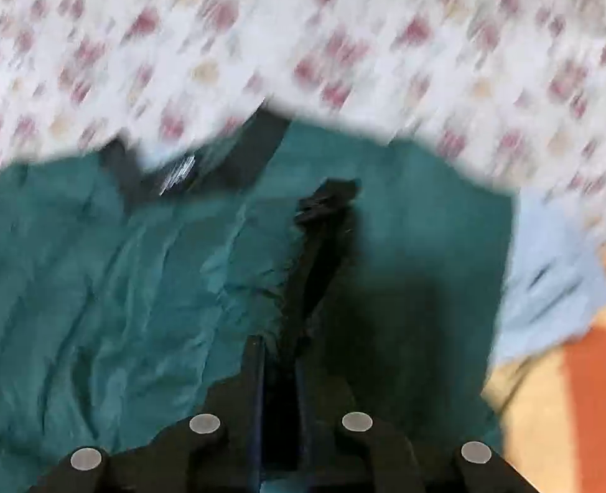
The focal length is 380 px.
Which is the more distant of the jacket at [79, 305] and the spot at pixel [531, 241]?
A. the spot at pixel [531, 241]
B. the jacket at [79, 305]
=> A
Which is the more distant of the spot at pixel [96, 402] and the light blue garment at [552, 282]?
A. the spot at pixel [96, 402]
B. the light blue garment at [552, 282]
=> B
Which is the more distant of the spot at pixel [190, 134] and the spot at pixel [198, 258]?
A. the spot at pixel [198, 258]
B. the spot at pixel [190, 134]
=> B
